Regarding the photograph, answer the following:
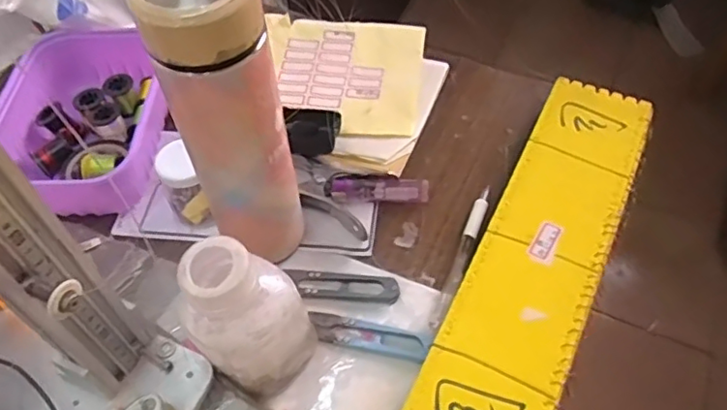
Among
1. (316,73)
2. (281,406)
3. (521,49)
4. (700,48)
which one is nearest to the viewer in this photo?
(281,406)

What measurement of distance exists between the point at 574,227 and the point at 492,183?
0.265 ft

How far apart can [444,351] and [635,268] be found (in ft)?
3.488

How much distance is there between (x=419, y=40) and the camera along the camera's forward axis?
1.888 feet

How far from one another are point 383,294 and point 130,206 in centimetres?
22.2

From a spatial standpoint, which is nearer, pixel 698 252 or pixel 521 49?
pixel 698 252

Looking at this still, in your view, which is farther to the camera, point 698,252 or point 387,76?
point 698,252

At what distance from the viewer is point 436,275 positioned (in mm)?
437

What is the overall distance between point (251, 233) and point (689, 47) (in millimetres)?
1586

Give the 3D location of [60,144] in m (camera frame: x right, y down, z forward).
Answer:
(-0.259, -0.051, 0.496)

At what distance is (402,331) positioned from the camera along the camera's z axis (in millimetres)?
405

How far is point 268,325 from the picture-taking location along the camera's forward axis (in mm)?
329

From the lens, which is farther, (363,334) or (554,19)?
(554,19)

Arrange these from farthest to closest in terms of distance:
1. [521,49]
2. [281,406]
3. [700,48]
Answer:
[521,49]
[700,48]
[281,406]

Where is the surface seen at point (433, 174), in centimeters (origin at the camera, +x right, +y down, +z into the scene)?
(5.8, -2.5, 49.1)

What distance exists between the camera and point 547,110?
496mm

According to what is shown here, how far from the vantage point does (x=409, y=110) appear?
20.68 inches

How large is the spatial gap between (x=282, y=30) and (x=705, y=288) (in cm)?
108.5

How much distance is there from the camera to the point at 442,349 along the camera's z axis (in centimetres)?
37.7

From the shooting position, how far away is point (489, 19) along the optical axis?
6.048 ft

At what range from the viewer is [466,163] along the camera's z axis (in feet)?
1.640

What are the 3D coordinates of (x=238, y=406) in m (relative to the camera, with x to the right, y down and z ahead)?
(-0.082, 0.133, 0.386)

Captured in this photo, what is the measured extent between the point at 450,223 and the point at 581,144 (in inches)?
4.94
